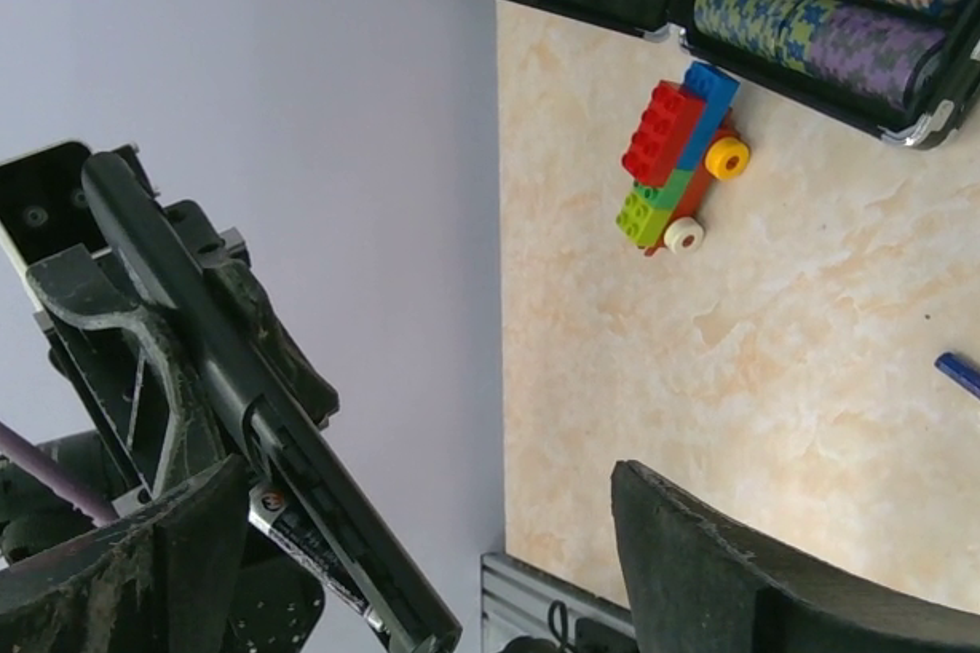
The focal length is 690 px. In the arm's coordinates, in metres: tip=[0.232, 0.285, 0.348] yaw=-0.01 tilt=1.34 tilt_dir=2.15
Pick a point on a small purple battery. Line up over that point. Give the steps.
Small purple battery: pixel (956, 366)
Spot straight below the gripper: (428, 473)
Offset right in the image ≈ -0.080 m, after correcting for the viewing angle (in raw pixels, the point is right of the landing spot)
Offset up in the image ≈ 0.042 m
Image right, in the arm's axes = (cos(yaw), sin(yaw)) = (cos(-0.01), sin(-0.01)) = (1.000, -0.010)
Image up, in the arm's axes = (-sin(yaw), cos(yaw)) = (0.010, 1.000)
Move = offset right · image right + offset up · image up = -0.080 · (1.000, -0.010) + 0.042 · (0.010, 1.000) = (-0.080, 0.043) m
New position = tip + move = (0.232, 0.285) + (-0.080, 0.043) = (0.152, 0.328) m
Length of the move = √((-0.080)² + 0.043²) = 0.091 m
Lined up before the move (within 0.02 m)? 0.091 ≥ 0.02, so no
